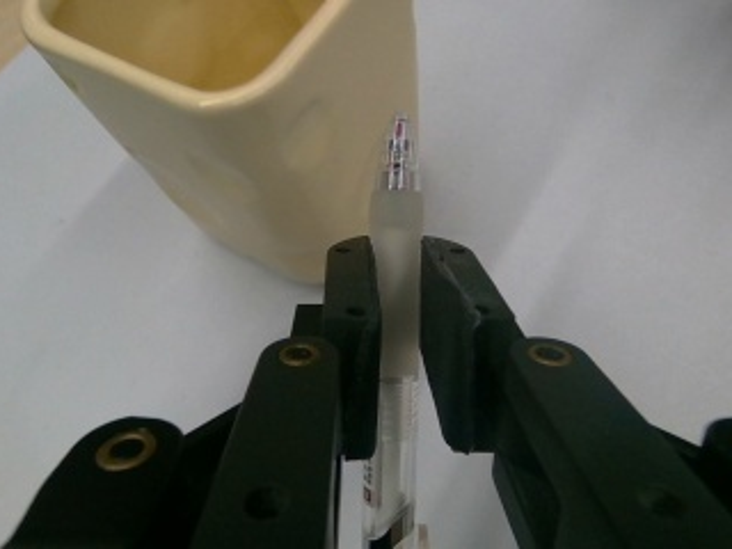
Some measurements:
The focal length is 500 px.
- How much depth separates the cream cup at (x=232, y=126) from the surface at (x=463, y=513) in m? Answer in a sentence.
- Taking the cream cup at (x=232, y=126) as the reference, the surface at (x=463, y=513) is farther away by 0.058 m.
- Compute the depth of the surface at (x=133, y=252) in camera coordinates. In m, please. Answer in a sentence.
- The photo places the surface at (x=133, y=252) at a depth of 0.222 m.
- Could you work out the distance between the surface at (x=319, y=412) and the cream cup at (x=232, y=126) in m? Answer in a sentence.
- The distance separating the surface at (x=319, y=412) and the cream cup at (x=232, y=126) is roughly 0.073 m.
